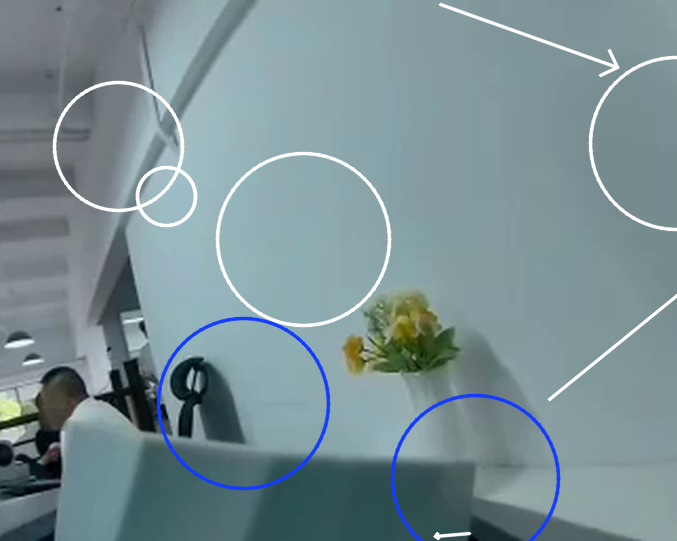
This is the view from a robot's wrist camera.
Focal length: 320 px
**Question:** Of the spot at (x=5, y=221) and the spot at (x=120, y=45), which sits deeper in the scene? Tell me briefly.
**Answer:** It would be the spot at (x=5, y=221).

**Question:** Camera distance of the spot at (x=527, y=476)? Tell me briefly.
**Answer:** Roughly 44.7 cm.

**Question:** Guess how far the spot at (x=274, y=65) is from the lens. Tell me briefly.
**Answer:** 81.7 cm.

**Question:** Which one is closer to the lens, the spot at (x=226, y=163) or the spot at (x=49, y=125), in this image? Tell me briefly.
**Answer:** The spot at (x=226, y=163) is in front.

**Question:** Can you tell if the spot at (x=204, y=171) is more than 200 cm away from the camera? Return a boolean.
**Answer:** false

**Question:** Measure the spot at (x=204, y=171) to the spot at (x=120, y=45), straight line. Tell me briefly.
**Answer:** Looks like 138.6 cm.

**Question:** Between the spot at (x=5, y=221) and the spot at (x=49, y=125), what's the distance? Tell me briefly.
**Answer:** Best guess: 207.1 cm.

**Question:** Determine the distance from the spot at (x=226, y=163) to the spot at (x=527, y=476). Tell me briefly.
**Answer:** Approximately 112.5 cm.

